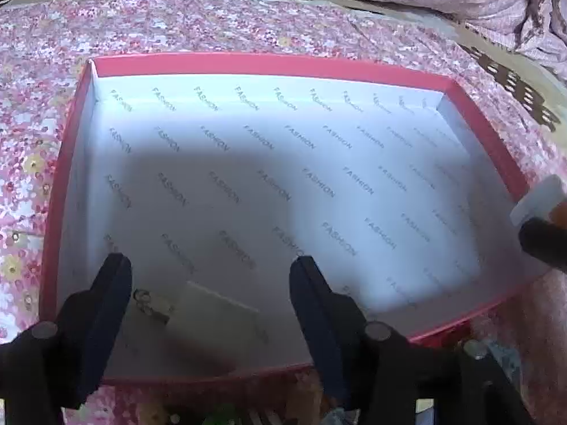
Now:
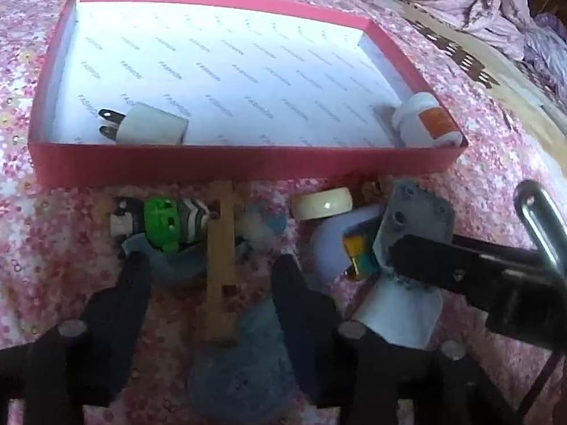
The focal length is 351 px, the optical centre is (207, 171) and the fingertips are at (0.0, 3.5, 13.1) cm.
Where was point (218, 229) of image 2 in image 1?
out of view
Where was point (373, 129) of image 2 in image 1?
[464, 241]
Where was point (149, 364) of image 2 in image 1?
out of view
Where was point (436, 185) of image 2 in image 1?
[521, 304]
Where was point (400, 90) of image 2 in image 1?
[488, 175]
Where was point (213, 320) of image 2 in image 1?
out of view
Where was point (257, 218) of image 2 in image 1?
out of view
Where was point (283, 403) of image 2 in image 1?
out of view
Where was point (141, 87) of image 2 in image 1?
[187, 220]
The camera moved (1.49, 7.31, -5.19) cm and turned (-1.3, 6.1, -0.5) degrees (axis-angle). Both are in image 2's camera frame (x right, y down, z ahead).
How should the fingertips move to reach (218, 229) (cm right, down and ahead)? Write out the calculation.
In image 1: out of view, so can't triangulate
Depth by eye ≈ 14.8 cm
Right of the camera = (x − centre x) × depth ÷ focal length = (218 − 207) × 14.8 ÷ 351 = 0.5 cm
Down from the camera = (y − centre y) × depth ÷ focal length = (229 − 171) × 14.8 ÷ 351 = 2.4 cm
From the fingertips = (right, down, depth) − fingertips = (0.5, 2.4, 14.8) − (0.0, 3.5, 13.1) = (0.5, -1.1, 1.7) cm
Between the fingers? no
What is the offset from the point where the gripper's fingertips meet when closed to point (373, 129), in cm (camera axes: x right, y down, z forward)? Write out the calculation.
In image 1: (464, 241)
Lens distortion: too large to triangulate
Depth by eye ≈ 24.0 cm
Right of the camera ≈ 12.4 cm
Down from the camera ≈ -3.2 cm
From the fingertips = (right, down, depth) − fingertips = (12.4, -3.2, 24.0) − (0.0, 3.5, 13.1) = (12.4, -6.7, 10.9) cm
Between the fingers? no
